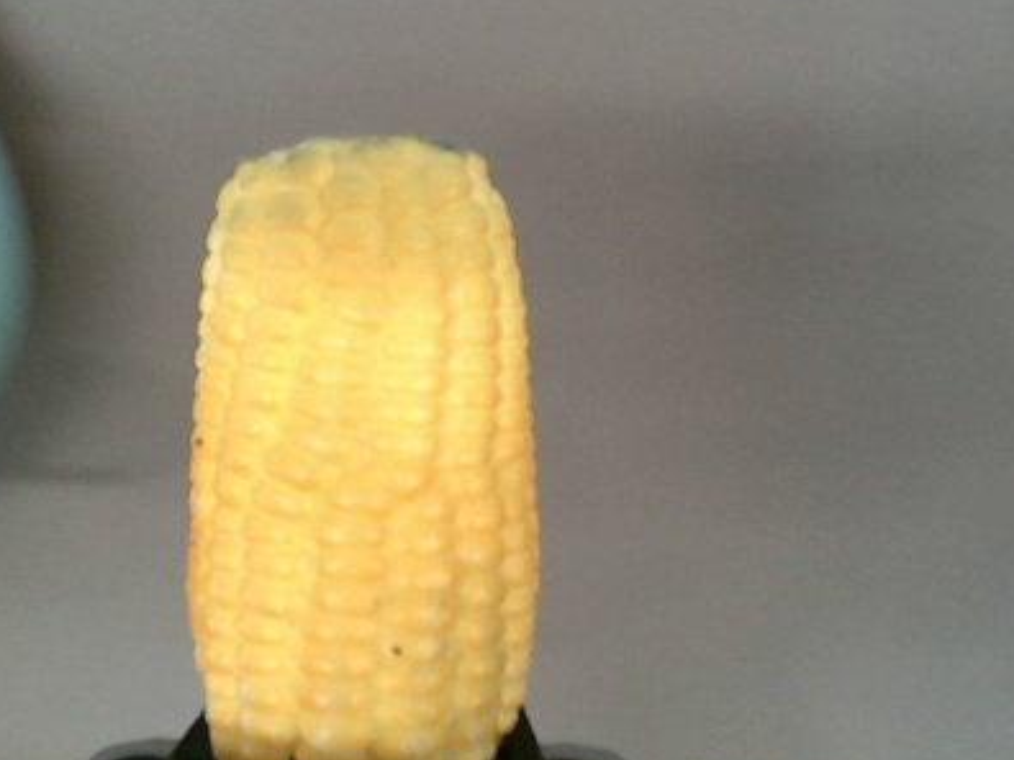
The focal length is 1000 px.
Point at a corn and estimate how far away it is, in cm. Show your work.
Position in the image: (363, 543)
Endpoints: (191, 546), (537, 546)
Apparent size = 537 - 191 = 346 px
Real size ≈ 4.2 cm
Depth = focal length × real size / apparent size = 1000 × 4.2 / 346 = 12.1 cm
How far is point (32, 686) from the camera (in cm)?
53.7
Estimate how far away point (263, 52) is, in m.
0.410
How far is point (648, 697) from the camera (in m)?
0.539
